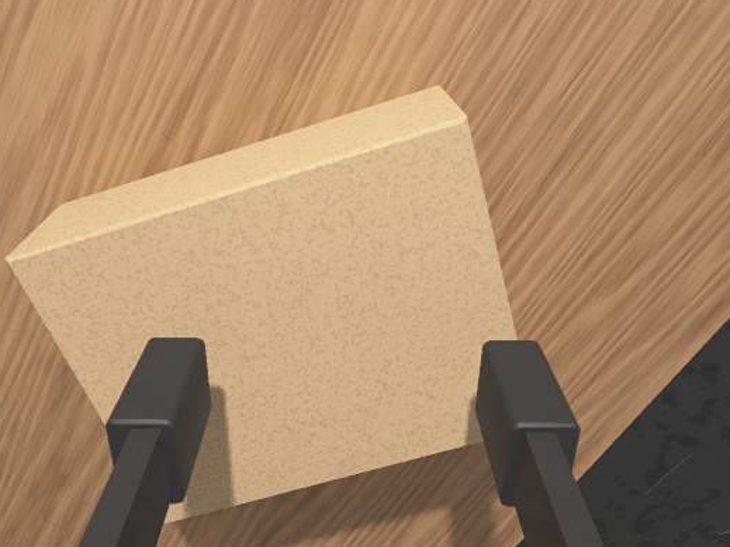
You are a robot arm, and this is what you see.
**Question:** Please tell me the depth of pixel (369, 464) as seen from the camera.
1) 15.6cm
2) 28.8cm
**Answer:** 1

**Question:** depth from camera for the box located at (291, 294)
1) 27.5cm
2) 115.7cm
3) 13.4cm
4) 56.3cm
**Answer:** 3

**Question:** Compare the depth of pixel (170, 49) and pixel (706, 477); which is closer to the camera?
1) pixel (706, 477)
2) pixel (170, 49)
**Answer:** 2

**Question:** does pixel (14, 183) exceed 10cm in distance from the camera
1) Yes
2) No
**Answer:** 1

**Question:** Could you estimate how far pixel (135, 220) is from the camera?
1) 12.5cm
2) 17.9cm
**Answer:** 1

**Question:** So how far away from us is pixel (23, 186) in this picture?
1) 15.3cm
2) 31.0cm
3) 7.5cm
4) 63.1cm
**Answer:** 1

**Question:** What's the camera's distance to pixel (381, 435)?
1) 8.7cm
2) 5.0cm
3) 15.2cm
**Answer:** 3

